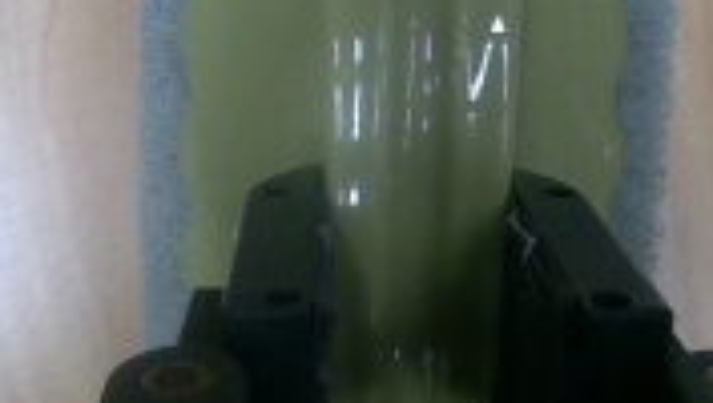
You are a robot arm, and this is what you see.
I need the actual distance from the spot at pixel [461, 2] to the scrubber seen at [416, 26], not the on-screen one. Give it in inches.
The distance is about 0.2 inches.
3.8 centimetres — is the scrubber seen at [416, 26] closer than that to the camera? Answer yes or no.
No
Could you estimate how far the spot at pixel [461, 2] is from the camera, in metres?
About 0.093 metres from the camera.
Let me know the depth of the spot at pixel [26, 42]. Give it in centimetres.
Approximately 15.8 centimetres.
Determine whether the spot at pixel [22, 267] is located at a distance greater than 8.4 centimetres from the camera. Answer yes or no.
Yes
